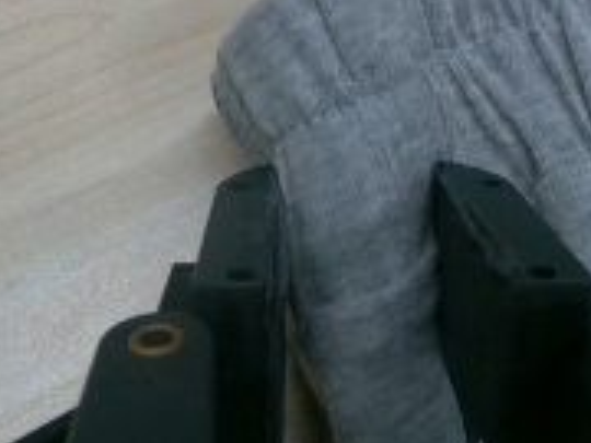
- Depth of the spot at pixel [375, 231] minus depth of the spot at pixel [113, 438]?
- 0.039 meters
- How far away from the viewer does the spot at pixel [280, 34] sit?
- 0.106 meters
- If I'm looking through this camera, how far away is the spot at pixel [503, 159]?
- 0.114 meters
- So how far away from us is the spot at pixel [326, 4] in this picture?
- 0.108 meters
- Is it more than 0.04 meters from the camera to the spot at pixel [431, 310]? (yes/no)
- Yes
